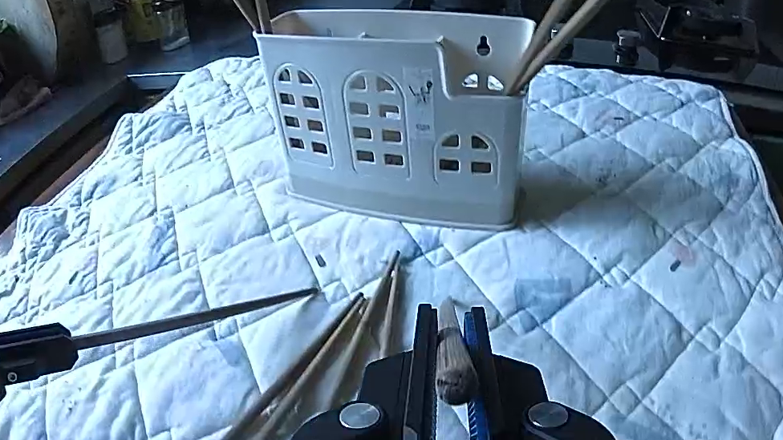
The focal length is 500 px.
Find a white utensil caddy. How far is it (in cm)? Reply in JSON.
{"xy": [398, 120], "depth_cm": 32.8}
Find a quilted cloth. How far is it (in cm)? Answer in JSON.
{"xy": [647, 276], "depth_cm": 32.2}
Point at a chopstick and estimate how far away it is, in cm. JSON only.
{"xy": [554, 44], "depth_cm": 26.5}
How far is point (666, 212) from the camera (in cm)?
37.4
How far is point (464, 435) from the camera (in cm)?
23.7
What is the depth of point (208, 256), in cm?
34.6
